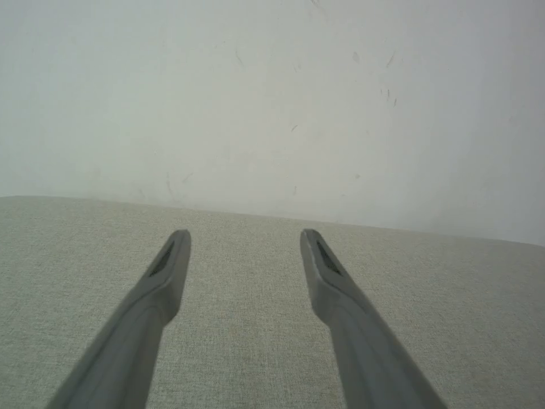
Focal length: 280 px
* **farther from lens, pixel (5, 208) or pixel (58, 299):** pixel (5, 208)
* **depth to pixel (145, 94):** 473 millimeters
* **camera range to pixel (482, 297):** 326 millimeters
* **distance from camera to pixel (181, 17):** 417 millimeters
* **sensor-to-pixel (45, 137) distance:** 497 millimeters
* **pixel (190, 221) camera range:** 398 millimeters
